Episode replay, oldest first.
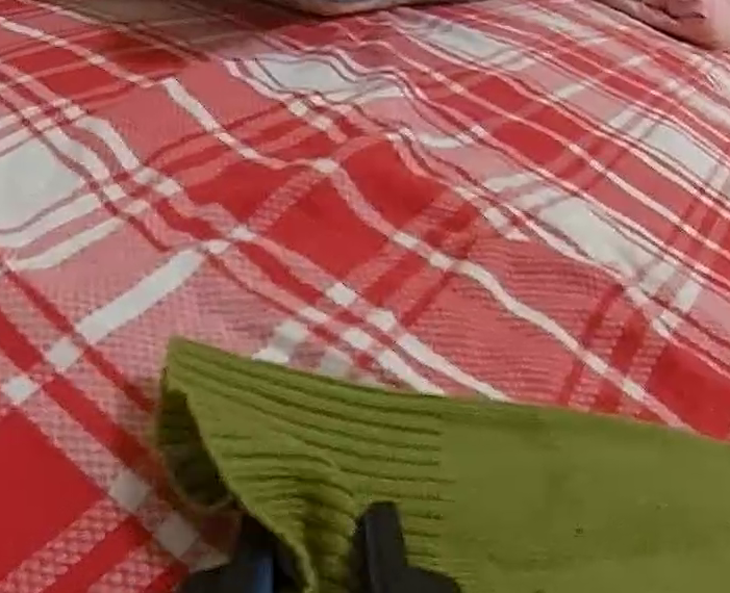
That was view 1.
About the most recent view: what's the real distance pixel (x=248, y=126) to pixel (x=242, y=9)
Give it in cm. 17.5 centimeters.
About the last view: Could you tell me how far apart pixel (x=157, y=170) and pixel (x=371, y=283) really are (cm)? 8.1 centimeters.
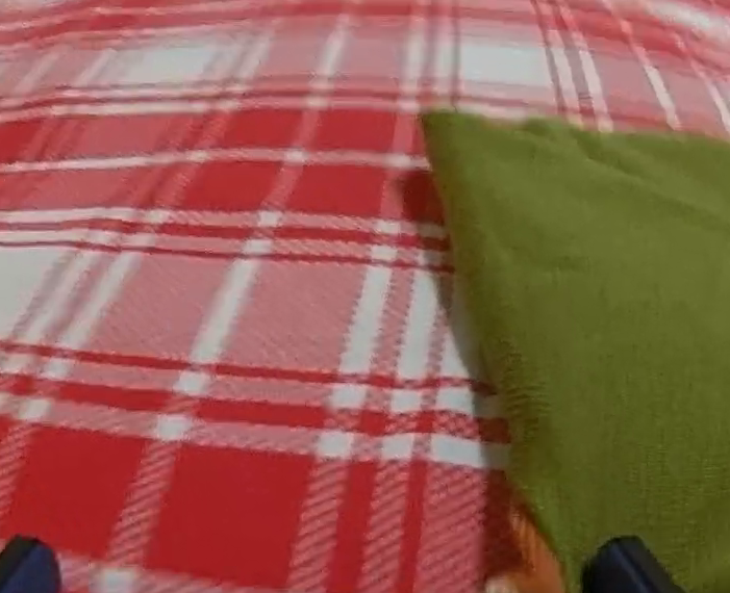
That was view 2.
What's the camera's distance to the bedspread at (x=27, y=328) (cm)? 15.7 centimeters.
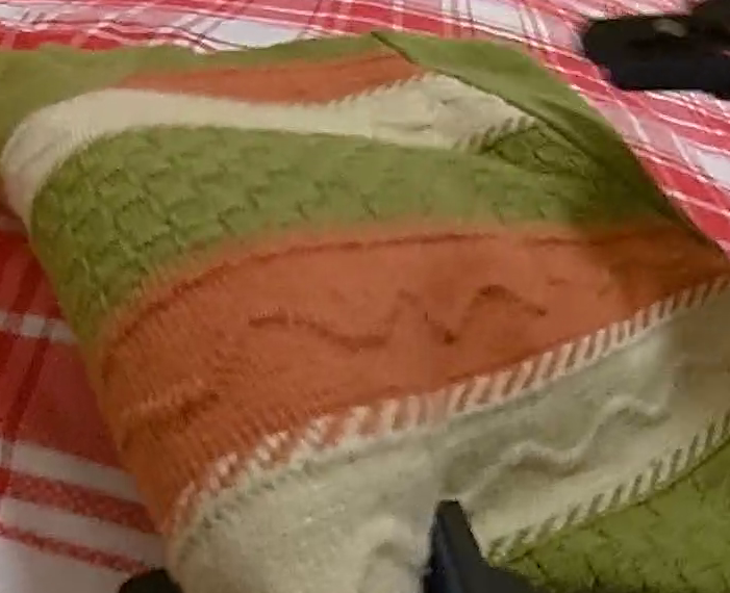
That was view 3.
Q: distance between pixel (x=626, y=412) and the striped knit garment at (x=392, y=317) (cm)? 6.0 centimeters.
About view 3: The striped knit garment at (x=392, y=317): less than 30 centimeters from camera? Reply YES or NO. YES.
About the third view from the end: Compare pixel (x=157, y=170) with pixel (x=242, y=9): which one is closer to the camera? Pixel (x=157, y=170).
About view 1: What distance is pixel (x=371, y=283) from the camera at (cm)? 17.3 centimeters.
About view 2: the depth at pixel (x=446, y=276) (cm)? 17.3 centimeters.
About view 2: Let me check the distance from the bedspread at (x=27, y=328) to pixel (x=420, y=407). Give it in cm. 10.7 centimeters.
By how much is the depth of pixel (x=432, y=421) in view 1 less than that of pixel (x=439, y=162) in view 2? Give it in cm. 5.5 centimeters.
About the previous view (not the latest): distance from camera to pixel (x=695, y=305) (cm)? 14.6 centimeters.
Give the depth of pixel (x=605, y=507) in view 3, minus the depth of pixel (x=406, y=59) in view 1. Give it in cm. -21.6 centimeters.
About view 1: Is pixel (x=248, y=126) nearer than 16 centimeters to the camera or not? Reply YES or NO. NO.
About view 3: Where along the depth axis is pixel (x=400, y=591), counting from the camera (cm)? 9.3 centimeters.
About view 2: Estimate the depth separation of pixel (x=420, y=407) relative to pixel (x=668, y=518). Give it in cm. 3.1 centimeters.
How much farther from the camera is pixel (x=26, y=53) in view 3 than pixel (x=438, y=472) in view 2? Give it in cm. 7.2 centimeters.
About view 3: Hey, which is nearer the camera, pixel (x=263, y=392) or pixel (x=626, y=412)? Pixel (x=263, y=392).
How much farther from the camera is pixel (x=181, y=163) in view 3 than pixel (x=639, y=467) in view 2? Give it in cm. 2.0 centimeters.
